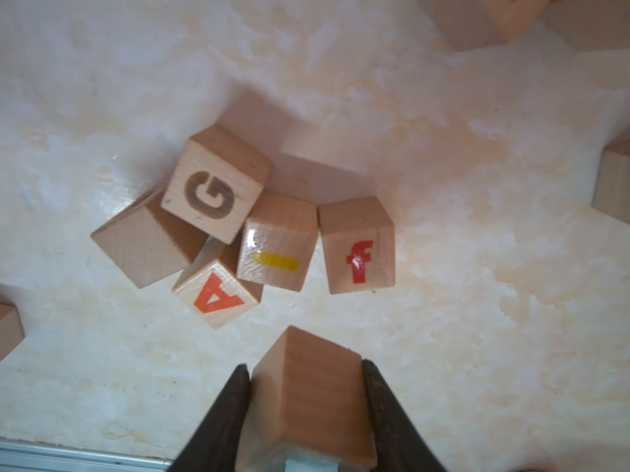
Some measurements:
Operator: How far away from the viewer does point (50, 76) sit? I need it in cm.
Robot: 10.0
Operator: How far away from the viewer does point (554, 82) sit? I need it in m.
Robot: 0.112
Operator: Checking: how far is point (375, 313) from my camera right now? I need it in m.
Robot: 0.167
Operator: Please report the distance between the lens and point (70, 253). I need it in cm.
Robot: 13.8
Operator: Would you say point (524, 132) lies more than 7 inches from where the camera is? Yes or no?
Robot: no
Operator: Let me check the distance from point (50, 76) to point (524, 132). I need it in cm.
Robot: 20.2
